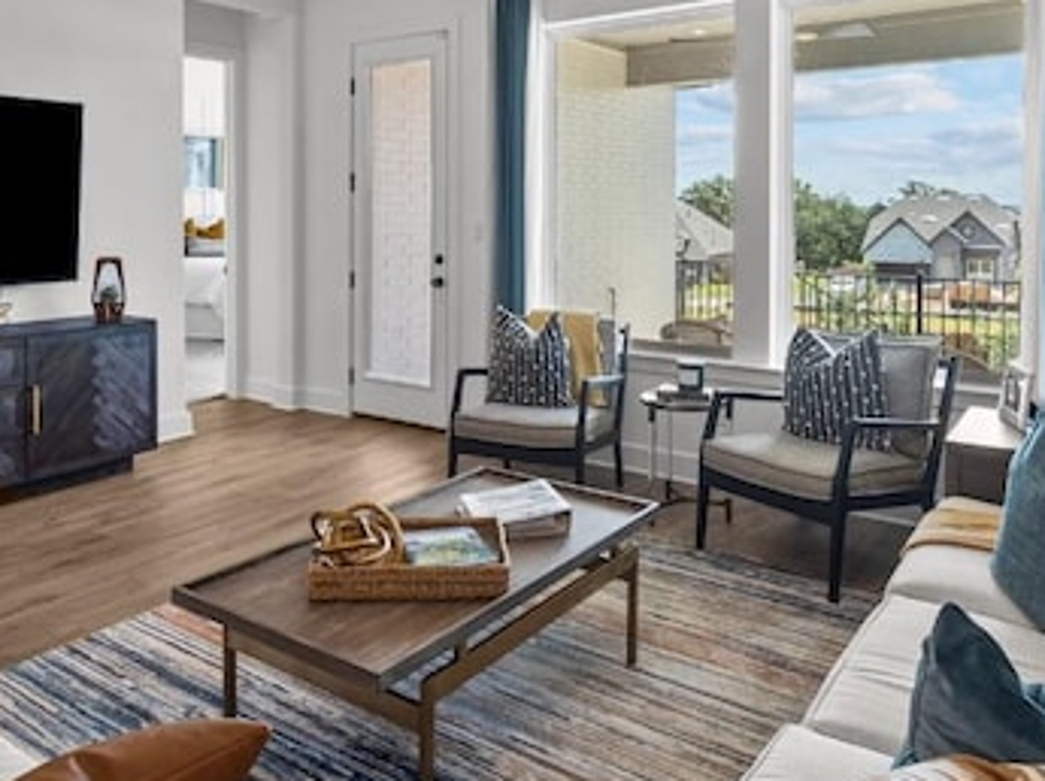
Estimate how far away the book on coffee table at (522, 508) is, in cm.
266.4
